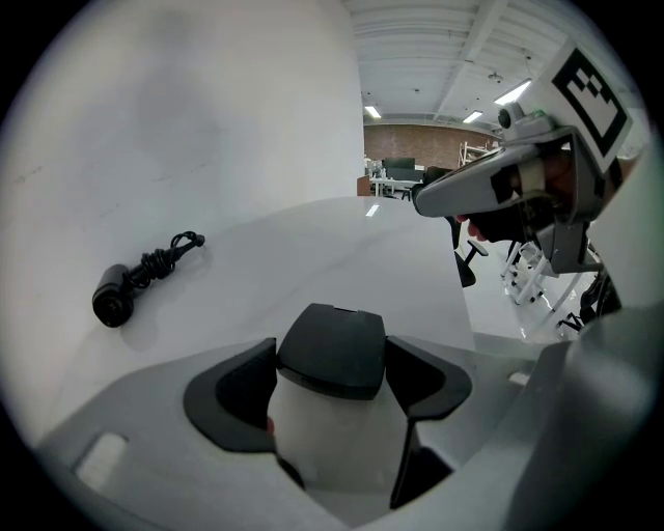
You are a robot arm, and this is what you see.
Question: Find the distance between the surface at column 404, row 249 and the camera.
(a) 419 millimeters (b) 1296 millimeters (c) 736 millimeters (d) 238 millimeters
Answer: (d)

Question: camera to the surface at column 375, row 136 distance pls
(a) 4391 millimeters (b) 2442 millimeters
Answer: (a)

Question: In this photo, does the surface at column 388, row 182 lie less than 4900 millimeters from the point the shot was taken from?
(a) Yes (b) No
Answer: (a)

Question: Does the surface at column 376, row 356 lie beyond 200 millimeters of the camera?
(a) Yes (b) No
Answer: (b)

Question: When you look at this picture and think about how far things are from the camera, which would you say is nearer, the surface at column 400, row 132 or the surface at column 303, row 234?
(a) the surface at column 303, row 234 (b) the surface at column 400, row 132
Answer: (a)

